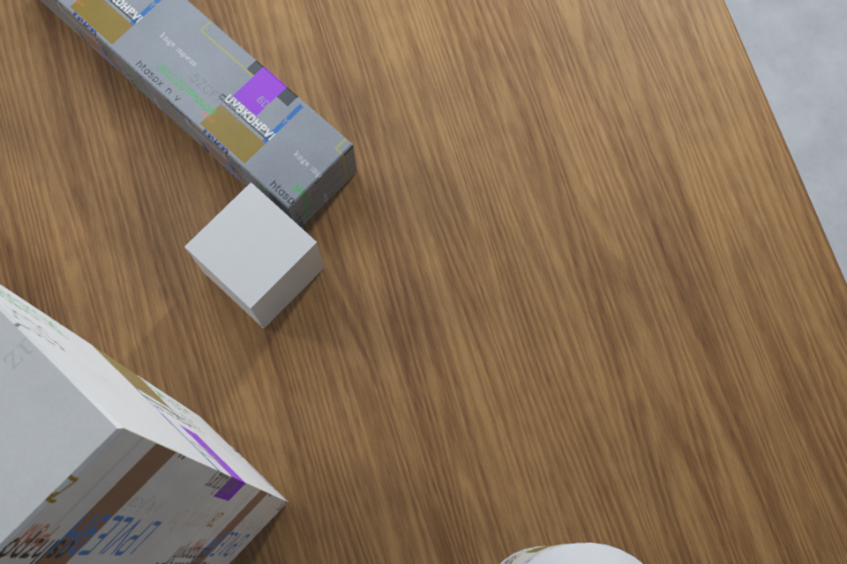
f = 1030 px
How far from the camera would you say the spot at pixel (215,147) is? Roughly 50.7cm.
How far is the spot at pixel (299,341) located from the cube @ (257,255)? Just about 5.6cm.
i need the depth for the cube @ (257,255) It's about 47.7cm away.
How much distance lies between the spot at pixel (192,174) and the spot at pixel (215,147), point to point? roughly 3.3cm
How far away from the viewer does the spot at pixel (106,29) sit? Roughly 51.3cm.
